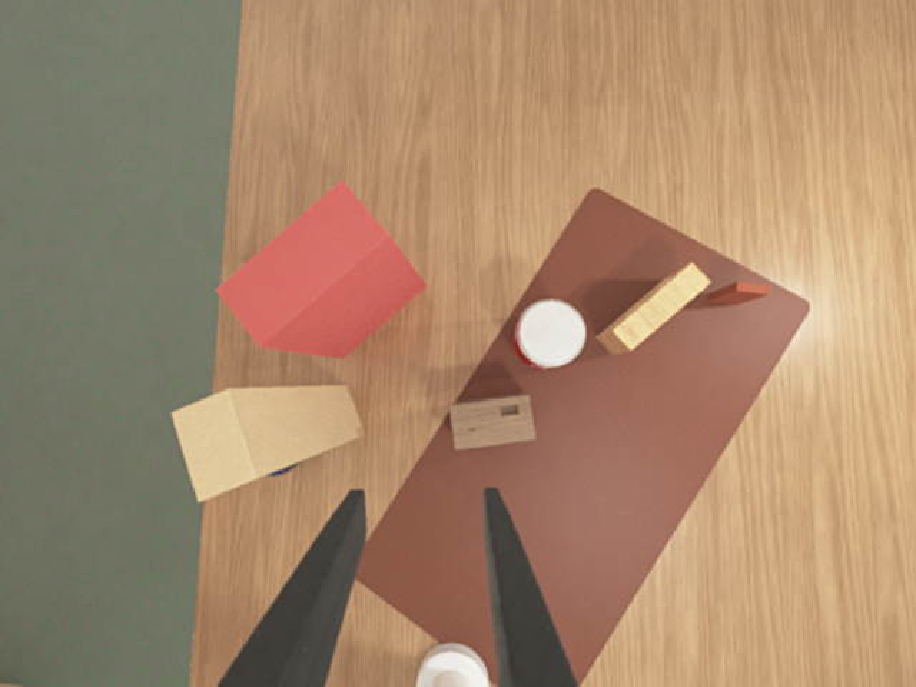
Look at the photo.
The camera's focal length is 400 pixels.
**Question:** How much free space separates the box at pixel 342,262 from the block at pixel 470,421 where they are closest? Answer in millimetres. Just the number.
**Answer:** 151

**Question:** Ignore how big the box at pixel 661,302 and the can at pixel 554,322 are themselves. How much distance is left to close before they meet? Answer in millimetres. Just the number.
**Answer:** 36

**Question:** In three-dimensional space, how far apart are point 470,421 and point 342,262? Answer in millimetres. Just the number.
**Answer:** 225

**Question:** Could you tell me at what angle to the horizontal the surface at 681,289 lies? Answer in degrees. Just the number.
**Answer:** 0

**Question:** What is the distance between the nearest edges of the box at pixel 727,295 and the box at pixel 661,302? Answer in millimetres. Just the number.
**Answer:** 35

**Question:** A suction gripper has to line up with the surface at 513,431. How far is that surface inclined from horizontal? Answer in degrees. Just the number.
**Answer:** 0

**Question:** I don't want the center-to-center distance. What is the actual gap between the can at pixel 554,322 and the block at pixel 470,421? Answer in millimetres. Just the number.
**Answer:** 35

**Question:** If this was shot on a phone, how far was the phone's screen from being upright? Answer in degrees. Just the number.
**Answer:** 82

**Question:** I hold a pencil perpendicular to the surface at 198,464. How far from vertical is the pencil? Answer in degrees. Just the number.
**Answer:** 0

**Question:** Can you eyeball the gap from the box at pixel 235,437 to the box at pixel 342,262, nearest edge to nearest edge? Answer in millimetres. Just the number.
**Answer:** 38

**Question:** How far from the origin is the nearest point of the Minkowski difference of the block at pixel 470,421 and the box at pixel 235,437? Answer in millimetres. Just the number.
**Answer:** 133

